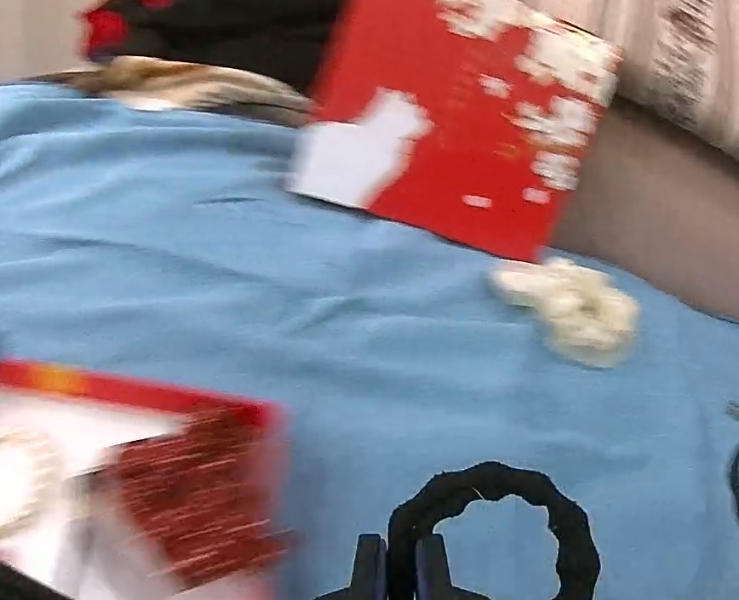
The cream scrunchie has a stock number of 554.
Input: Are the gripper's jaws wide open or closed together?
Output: The jaws are nearly closed, with only a narrow gap between them.
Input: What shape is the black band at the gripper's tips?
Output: A ring with wavy edges
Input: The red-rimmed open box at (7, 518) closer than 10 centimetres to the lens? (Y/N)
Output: N.
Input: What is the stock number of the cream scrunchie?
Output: 554
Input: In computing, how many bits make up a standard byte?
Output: Eight bits
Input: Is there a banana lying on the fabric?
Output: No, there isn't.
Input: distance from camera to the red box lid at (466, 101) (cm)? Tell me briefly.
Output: About 42.8 centimetres from the camera.
